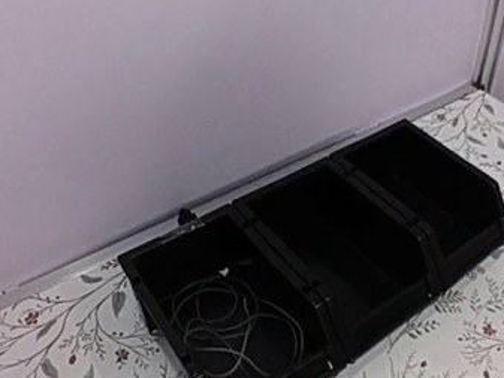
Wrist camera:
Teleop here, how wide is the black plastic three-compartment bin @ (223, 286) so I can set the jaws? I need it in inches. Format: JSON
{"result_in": 7.1}
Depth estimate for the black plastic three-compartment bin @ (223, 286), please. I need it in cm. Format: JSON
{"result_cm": 49.7}
